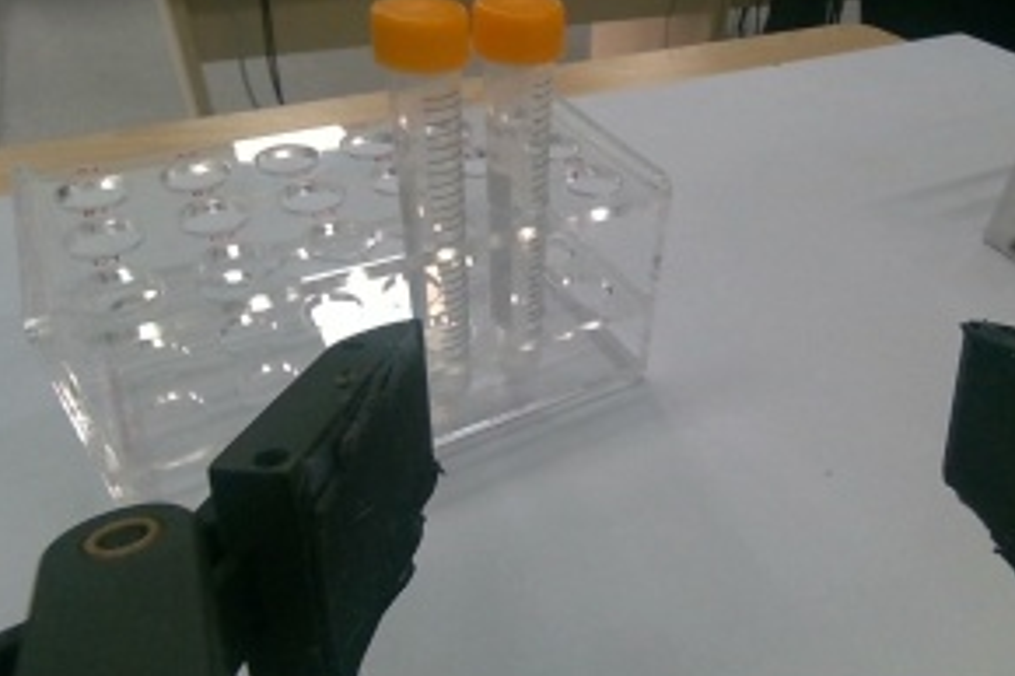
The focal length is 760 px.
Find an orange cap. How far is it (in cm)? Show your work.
Pixel: (516, 15)
Edge pixels: (474, 28), (561, 28)
Size in pixels = 561 − 474 = 87 px
Actual size ≈ 1.9 cm
Depth = focal length × actual size / size in pixels = 760 × 1.9 / 87 = 16.6 cm
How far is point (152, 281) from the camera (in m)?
0.165
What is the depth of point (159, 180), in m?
0.197
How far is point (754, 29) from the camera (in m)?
1.835
